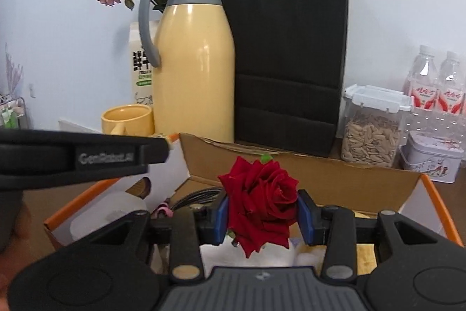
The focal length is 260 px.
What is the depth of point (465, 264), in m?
0.05
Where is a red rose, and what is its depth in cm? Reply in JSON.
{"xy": [262, 191], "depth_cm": 12.7}
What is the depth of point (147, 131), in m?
0.41
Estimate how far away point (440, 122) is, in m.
0.43
